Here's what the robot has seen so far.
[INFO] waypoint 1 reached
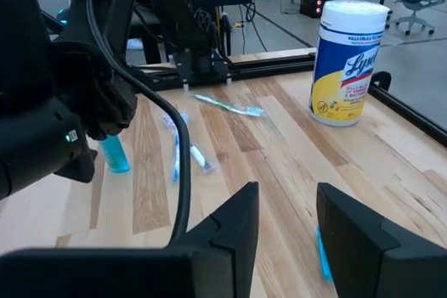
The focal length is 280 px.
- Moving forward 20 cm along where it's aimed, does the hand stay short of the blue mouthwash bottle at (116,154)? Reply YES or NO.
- YES
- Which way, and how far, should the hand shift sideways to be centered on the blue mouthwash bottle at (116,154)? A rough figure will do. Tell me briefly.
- Probably 23 cm left.
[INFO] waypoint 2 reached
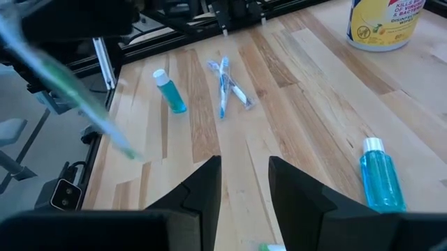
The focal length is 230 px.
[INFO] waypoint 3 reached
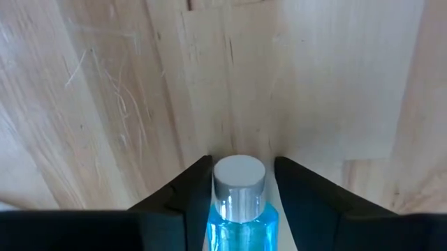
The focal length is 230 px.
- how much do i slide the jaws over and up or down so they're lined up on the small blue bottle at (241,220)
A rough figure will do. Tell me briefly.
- The move is 0 cm left and 1 cm down.
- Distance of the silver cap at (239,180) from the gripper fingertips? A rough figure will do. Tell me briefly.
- About 2 cm.
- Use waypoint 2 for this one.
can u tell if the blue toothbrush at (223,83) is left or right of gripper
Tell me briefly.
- The blue toothbrush at (223,83)? left.
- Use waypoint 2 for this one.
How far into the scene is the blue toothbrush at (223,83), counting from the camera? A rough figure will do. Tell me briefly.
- About 45 cm from the camera.
